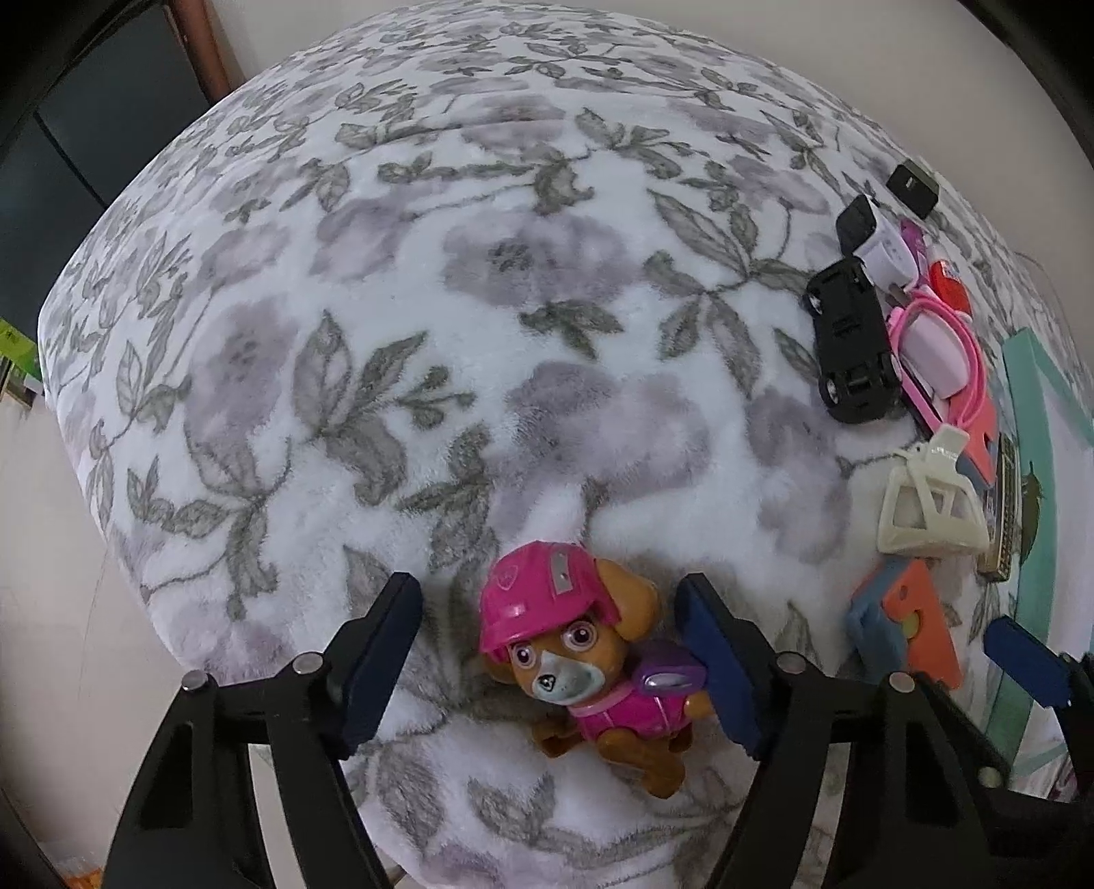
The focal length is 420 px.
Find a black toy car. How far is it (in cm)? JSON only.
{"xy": [860, 371], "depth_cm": 12.5}
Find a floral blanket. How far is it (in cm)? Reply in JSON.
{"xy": [465, 285], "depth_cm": 15.0}
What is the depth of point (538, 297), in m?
0.149
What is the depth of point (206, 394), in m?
0.139
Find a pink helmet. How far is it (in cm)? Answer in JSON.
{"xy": [541, 585], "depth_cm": 9.4}
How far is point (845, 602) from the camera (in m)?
0.122
